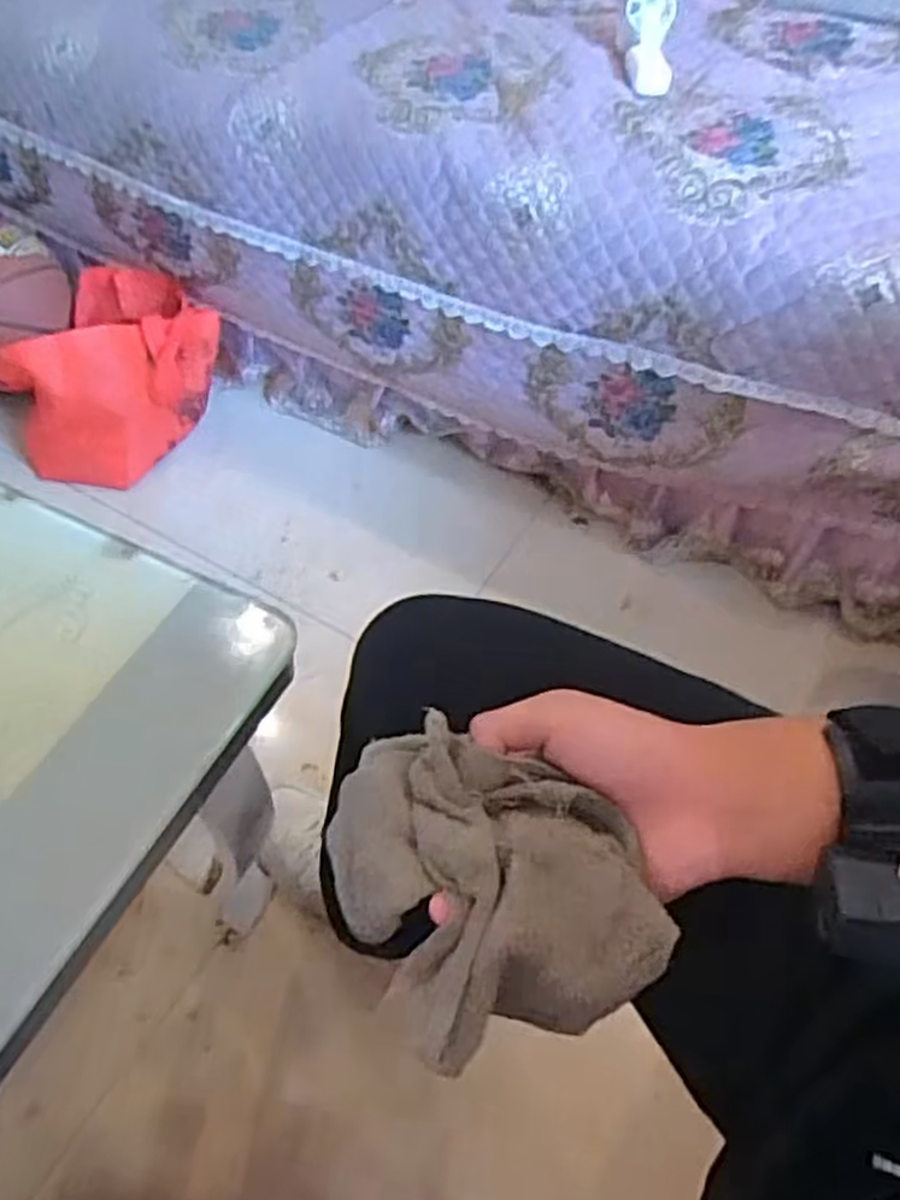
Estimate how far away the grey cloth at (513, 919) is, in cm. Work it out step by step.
Edge pixels: (425, 713), (596, 1023)
Actual size ≈ 14.3 cm
Apparent size = sqrt((596 - 425)^2 + (1023 - 713)^2) = 354 px
Focal length ≈ 880 px
Depth = focal length * actual size / apparent size = 880 * 14.3 / 354 = 35.5 cm
